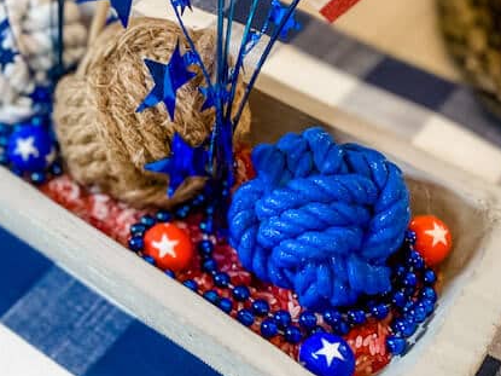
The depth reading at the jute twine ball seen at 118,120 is 0.65 m.
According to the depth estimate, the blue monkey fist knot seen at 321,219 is 0.60 m from the camera.
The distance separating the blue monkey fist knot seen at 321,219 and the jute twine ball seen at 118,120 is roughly 0.11 m.
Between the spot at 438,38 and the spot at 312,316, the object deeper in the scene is the spot at 438,38.
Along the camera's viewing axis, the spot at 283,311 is 0.64 m out.
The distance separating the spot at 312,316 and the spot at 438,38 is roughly 0.29 m.
